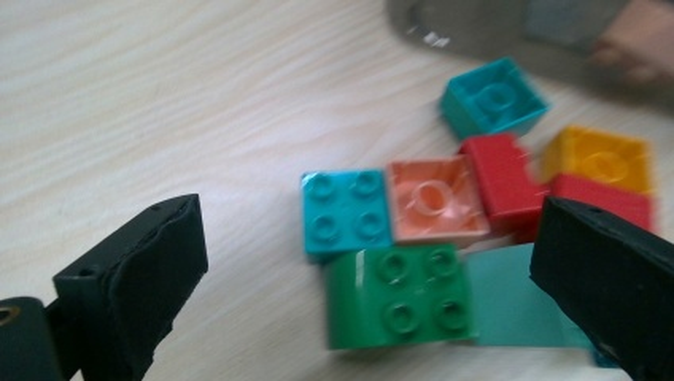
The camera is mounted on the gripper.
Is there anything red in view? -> Yes, there is.
What is the true 3D distance from the surface at (x=407, y=145) to the green brick located at (x=399, y=294)? Give it in cm. Reply in plain English. -> It comes to 7.5 cm.
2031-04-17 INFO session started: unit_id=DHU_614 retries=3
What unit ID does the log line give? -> DHU_614
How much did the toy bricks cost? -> I can't tell from the photo.
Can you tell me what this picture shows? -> A close view of colourful toy building bricks grouped on a pale wood-grain surface, with dark gripper fingers at either side.
Please compare the surface at (x=407, y=145) and the surface at (x=418, y=211) and say which is nearer to the camera. Reply in plain English. -> I'd say the surface at (x=418, y=211).
